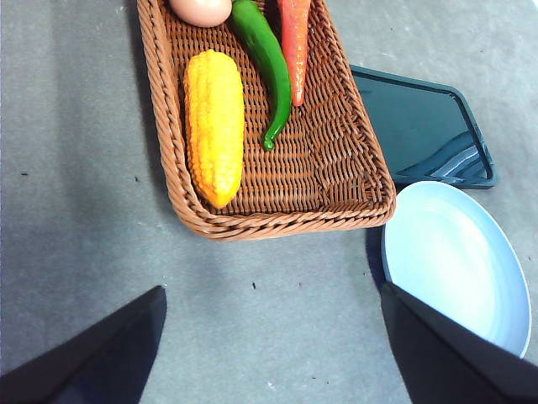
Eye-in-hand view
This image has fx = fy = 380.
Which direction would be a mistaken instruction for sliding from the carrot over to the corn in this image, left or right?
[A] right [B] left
A
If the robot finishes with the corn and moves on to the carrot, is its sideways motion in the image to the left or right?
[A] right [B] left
A
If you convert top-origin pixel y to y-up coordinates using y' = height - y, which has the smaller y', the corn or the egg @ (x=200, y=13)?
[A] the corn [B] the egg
A
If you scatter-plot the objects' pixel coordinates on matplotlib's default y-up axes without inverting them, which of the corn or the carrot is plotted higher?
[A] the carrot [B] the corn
B
